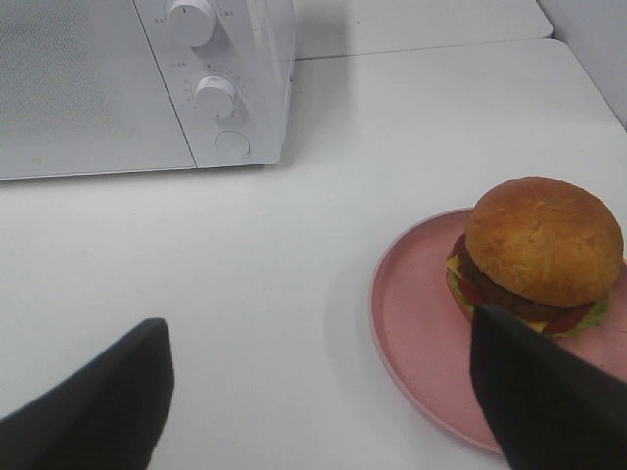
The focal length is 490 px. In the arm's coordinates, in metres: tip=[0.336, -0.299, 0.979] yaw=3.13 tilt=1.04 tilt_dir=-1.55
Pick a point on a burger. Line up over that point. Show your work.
Burger: at (541, 257)
Going straight down, the gripper lands: below the image
Error right in the image ~ 0.149 m
Error up in the image ~ 0.134 m
Image right, in the arm's axes = (cos(yaw), sin(yaw)) = (cos(3.13), sin(3.13)) = (-1.000, 0.012)
Image up, in the arm's axes = (-sin(yaw), cos(yaw)) = (-0.012, -1.000)
Move = error right * image right + error up * image up = 0.149 * (-1.000, 0.012) + 0.134 * (-0.012, -1.000) = (-0.151, -0.132) m
Goal = tip + move = (0.336, -0.299) + (-0.151, -0.132) = (0.185, -0.431) m
Length of the move = sqrt((-0.151)**2 + (-0.132)**2) = 0.201 m
Lined up already (within 0.02 m)? 0.201 >= 0.02, so no
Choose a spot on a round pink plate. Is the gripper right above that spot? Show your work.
Round pink plate: at (416, 324)
Going straight down, the gripper lands: below the image
Error right in the image ~ 0.078 m
Error up in the image ~ 0.127 m
Image right, in the arm's axes = (cos(yaw), sin(yaw)) = (cos(3.13), sin(3.13)) = (-1.000, 0.012)
Image up, in the arm's axes = (-sin(yaw), cos(yaw)) = (-0.012, -1.000)
Move = error right * image right + error up * image up = 0.078 * (-1.000, 0.012) + 0.127 * (-0.012, -1.000) = (-0.080, -0.126) m
Goal = tip + move = (0.336, -0.299) + (-0.080, -0.126) = (0.256, -0.425) m
Length of the move = sqrt((-0.080)**2 + (-0.126)**2) = 0.149 m
Lined up (within 0.02 m)? 0.149 >= 0.02, so no
